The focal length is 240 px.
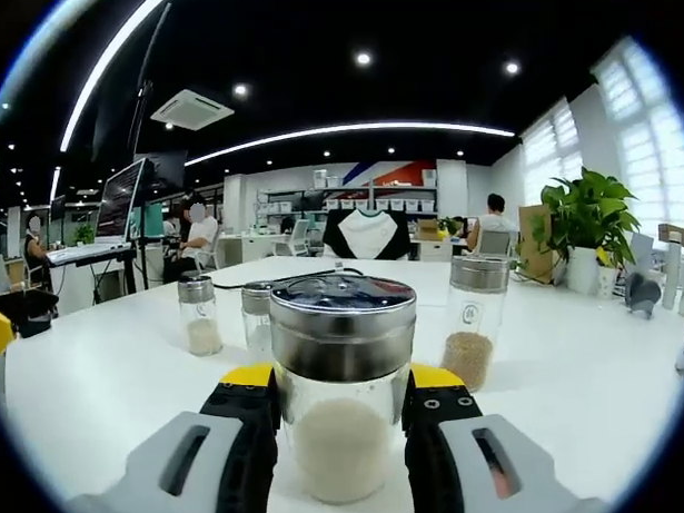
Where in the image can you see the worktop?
(566, 383)

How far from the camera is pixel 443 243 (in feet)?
8.313

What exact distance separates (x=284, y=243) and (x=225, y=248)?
39.97 inches

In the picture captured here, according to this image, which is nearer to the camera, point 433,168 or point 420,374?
point 420,374

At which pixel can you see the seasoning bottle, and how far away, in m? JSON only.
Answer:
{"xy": [342, 383], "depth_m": 0.064}

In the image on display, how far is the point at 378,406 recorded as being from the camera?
69mm

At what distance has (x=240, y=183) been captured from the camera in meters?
5.424

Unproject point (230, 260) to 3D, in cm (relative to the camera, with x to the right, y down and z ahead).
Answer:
(-175.0, 6.5, 341.5)

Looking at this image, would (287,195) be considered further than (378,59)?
Yes

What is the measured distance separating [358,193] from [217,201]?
3634 mm

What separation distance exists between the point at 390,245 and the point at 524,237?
70.5cm

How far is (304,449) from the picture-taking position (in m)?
0.076

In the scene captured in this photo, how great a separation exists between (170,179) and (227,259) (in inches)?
83.62

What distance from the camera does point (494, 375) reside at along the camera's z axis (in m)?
0.183

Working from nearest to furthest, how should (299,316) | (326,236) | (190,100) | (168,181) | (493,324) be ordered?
(299,316), (493,324), (326,236), (168,181), (190,100)

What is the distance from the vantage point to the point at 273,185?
5590 mm

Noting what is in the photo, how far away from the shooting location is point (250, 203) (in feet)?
18.711

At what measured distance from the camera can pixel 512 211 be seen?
3434 mm

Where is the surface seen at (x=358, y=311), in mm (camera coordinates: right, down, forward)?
(5, 15, 63)
